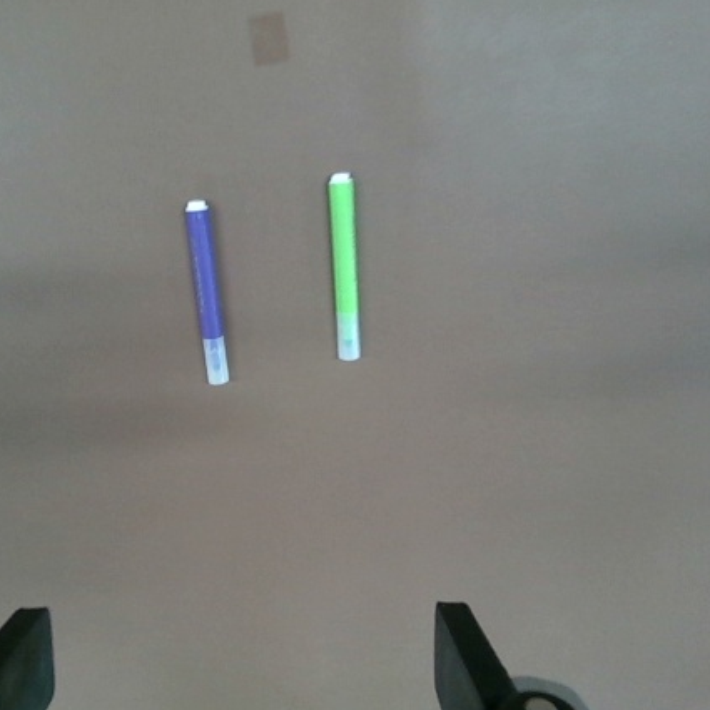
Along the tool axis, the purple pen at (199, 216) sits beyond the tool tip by 30 cm.
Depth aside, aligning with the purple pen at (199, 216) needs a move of 5 cm to the left and 15 cm up.
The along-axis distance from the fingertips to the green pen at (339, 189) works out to 29 cm.
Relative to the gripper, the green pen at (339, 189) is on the right.
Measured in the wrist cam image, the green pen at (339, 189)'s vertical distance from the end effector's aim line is 16 cm up.
